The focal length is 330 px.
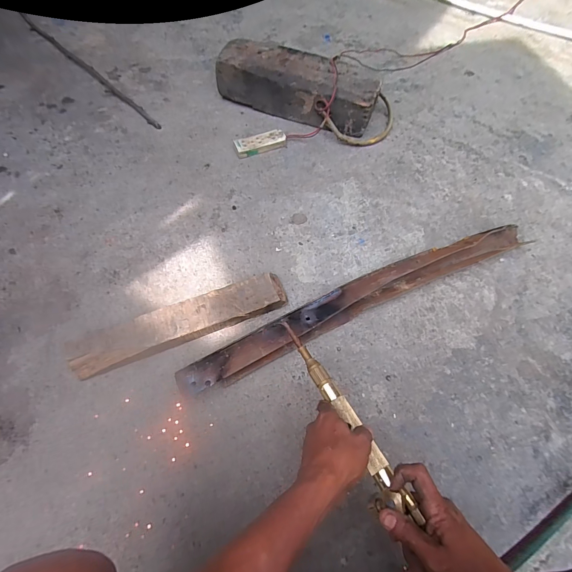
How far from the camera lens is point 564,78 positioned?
41.38 inches

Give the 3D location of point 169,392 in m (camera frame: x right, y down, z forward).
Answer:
(-0.208, 0.189, 0.582)

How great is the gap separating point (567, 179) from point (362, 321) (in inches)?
26.86

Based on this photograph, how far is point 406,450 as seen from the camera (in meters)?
0.550

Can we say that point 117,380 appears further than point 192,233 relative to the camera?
No

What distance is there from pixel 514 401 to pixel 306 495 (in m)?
0.490

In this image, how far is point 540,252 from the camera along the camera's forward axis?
2.433 ft

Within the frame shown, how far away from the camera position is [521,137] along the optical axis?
92.1 cm

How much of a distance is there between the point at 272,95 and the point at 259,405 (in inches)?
30.88

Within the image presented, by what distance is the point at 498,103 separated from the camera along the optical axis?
0.988 meters

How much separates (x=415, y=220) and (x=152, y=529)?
78.3 cm

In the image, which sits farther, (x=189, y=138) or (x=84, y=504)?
(x=189, y=138)

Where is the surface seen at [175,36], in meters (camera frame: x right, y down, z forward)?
(-0.375, -0.848, 1.116)

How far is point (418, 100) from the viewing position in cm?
97.4

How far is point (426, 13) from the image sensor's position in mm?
1209

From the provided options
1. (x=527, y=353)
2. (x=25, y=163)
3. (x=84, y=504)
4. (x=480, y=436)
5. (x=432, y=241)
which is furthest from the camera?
(x=25, y=163)

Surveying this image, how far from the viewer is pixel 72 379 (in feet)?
1.933

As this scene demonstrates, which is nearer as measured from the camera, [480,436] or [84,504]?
[84,504]

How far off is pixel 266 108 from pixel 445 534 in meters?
0.981

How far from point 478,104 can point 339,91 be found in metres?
0.477

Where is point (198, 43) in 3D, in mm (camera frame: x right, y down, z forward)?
(-295, -815, 1102)

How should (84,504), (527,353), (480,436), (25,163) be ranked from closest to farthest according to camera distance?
(84,504) < (480,436) < (527,353) < (25,163)

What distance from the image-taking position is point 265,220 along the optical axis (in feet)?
2.519
